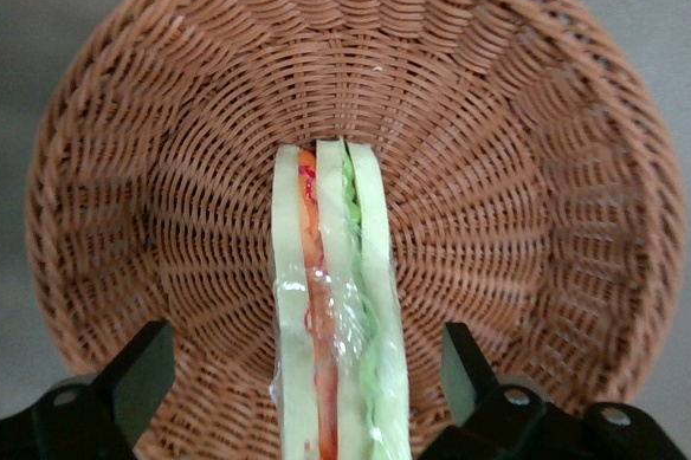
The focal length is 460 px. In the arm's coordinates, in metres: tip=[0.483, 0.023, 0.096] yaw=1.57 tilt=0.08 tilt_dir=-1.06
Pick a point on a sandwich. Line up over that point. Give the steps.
Sandwich: pixel (335, 300)
Where the gripper would land: (316, 307)
Gap right in the image ≈ 0.007 m
Gap up in the image ≈ 0.001 m
Image right, in the arm's axes = (cos(yaw), sin(yaw)) = (cos(1.57), sin(1.57)) = (0.001, 1.000)
Image up, in the arm's axes = (-sin(yaw), cos(yaw)) = (-1.000, 0.001)
Move = gap right · image right + gap up · image up = 0.007 · (0.001, 1.000) + 0.001 · (-1.000, 0.001) = (-0.001, 0.007) m
Target = tip + move = (0.483, 0.023) + (-0.001, 0.007) = (0.482, 0.030) m
Distance to move = √((-0.001)² + 0.007²) = 0.007 m
Lined up before moving (within 0.02 m)? 0.007 < 0.02, so yes
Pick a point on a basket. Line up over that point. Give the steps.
Basket: pixel (520, 188)
Where the gripper would land: (316, 307)
Gap right in the image ≈ 0.096 m
Gap up in the image ≈ 0.032 m
Image right, in the arm's axes = (cos(yaw), sin(yaw)) = (cos(1.57), sin(1.57)) = (0.001, 1.000)
Image up, in the arm's axes = (-sin(yaw), cos(yaw)) = (-1.000, 0.001)
Move = gap right · image right + gap up · image up = 0.096 · (0.001, 1.000) + 0.032 · (-1.000, 0.001) = (-0.032, 0.096) m
Target = tip + move = (0.483, 0.023) + (-0.032, 0.096) = (0.451, 0.119) m
Distance to move = √((-0.032)² + 0.096²) = 0.101 m
Lined up before moving (within 0.02 m)? 0.101 ≥ 0.02, so no
